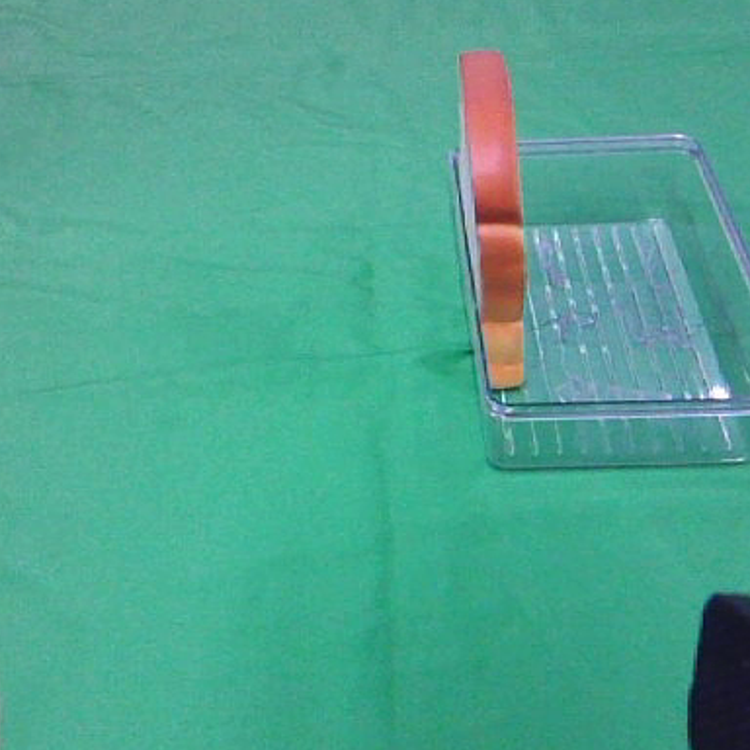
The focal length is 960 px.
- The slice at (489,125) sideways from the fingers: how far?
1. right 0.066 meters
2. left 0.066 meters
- 1
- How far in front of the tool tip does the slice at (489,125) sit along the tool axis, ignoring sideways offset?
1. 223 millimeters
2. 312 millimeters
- 2
